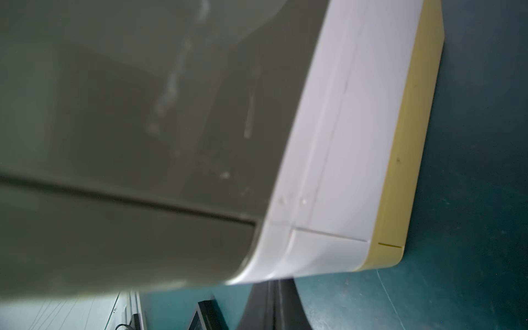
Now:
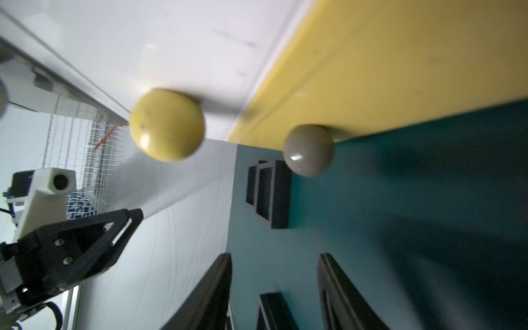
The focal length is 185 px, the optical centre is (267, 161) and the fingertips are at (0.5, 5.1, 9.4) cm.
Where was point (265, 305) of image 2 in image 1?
[201, 310]
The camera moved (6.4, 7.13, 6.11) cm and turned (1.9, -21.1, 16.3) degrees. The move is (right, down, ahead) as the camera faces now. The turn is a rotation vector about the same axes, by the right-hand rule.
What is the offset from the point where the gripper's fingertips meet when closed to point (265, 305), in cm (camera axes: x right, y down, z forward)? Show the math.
Same point in image 1: (201, 310)
Lens distortion: small, but non-square pixels can throw off triangulation
Depth ≈ 18.8 cm
Right of the camera ≈ -0.2 cm
Down from the camera ≈ 13.6 cm
Offset = (right, down, depth) - fingertips = (-0.2, 13.6, 18.8) - (0.5, 5.1, 9.4) = (-0.7, 8.5, 9.4) cm
Between the fingers? no
